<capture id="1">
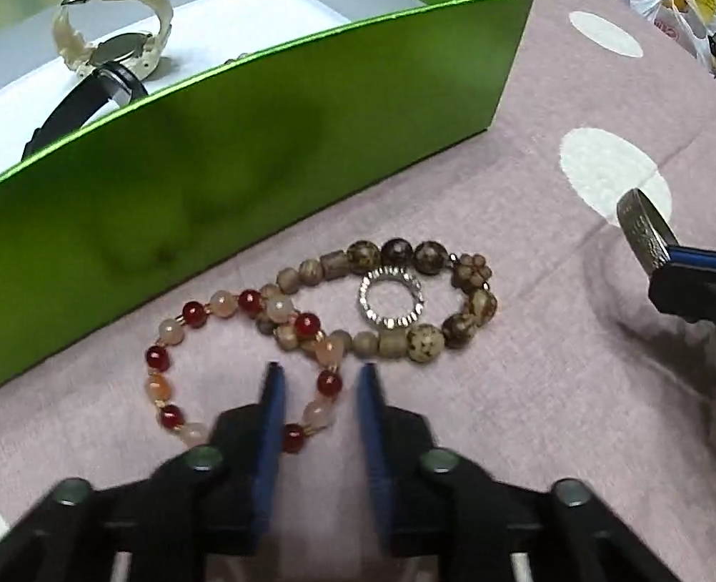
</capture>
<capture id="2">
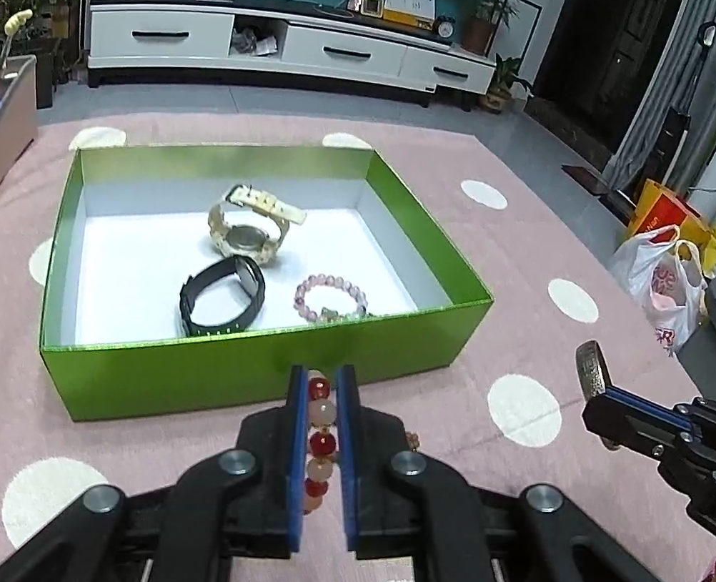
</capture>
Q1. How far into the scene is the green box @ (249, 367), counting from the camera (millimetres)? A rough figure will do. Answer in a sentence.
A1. Its depth is about 235 millimeters.

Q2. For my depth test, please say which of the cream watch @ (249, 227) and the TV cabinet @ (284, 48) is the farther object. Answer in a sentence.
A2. It would be the TV cabinet.

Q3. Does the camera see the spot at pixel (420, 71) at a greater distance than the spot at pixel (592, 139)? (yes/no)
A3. no

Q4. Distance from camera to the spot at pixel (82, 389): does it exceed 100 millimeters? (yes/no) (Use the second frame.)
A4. yes

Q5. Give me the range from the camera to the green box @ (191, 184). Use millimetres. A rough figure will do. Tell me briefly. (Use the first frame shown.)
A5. Maybe 109 millimeters.

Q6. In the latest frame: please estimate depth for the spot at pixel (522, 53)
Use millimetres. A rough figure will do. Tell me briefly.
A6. Somewhere near 2436 millimeters.

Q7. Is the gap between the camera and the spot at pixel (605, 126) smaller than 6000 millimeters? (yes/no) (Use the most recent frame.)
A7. yes

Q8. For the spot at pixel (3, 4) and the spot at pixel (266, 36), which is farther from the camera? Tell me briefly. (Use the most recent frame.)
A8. The spot at pixel (266, 36), by depth.

